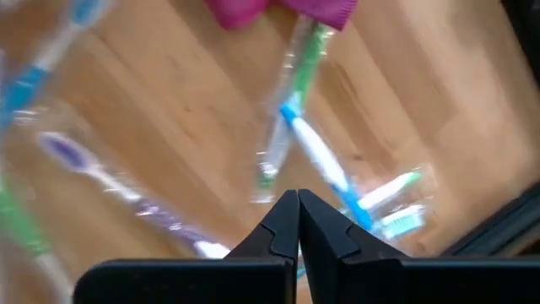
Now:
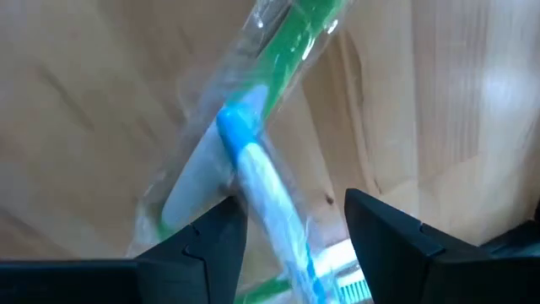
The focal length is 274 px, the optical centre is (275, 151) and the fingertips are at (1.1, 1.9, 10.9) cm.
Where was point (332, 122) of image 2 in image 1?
[343, 108]
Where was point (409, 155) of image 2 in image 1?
[403, 119]
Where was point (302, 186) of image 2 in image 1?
[338, 147]
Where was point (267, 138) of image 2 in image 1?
[309, 118]
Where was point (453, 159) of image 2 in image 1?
[440, 117]
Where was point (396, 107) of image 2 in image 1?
[378, 91]
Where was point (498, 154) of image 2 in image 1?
[478, 108]
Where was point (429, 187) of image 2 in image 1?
[432, 140]
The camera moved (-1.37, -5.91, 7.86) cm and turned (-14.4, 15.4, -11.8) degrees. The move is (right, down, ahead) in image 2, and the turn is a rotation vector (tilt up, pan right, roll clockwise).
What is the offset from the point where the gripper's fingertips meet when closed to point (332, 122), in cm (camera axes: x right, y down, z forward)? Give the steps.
Same point in image 1: (343, 108)
Lens distortion: small
Without the rotation = (343, 108) rotated by (14.4, -15.4, 11.8) degrees = (285, 44)
Parallax in y = 44 - 122 = -78 px
Pixels from centre = 44 - 151 = -107 px
Depth = (focal length * move down - pixels from centre * move ahead) / parallax = (274 * (-5.91) - (-107) * 7.86) / (-78) = (-1619.34 - (-841.02)) / (-78) = -778.32 / (-78) = 10.0 cm
Right of the camera = (x - centre x) * depth / focal length = (332 - 275) * 10.0 / 274 = 2.1 cm
Down from the camera = (y - centre y) * depth / focal length = (122 - 151) * 10.0 / 274 = -1.1 cm
Offset = (right, down, depth) - fingertips = (2.1, -1.1, 10.0) - (1.1, 1.9, 10.9) = (1.0, -3.0, -0.9) cm
Is that point where the fingertips would close? no
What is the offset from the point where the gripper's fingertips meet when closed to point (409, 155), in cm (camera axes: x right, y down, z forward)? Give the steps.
Same point in image 1: (403, 119)
Lens distortion: small
Without the rotation = (403, 119) rotated by (14.4, -15.4, 11.8) degrees = (336, 71)
Parallax in y = 71 - 155 = -84 px
Pixels from centre = 71 - 151 = -80 px
Depth = (focal length * move down - pixels from centre * move ahead) / parallax = (274 * (-5.91) - (-80) * 7.86) / (-84) = (-1619.34 - (-628.8)) / (-84) = -990.54 / (-84) = 11.8 cm
Right of the camera = (x - centre x) * depth / focal length = (409 - 275) * 11.8 / 274 = 5.8 cm
Down from the camera = (y - centre y) * depth / focal length = (155 - 151) * 11.8 / 274 = 0.2 cm
Offset = (right, down, depth) - fingertips = (5.8, 0.2, 11.8) - (1.1, 1.9, 10.9) = (4.7, -1.7, 0.9) cm
Is that point where the fingertips would close? maybe
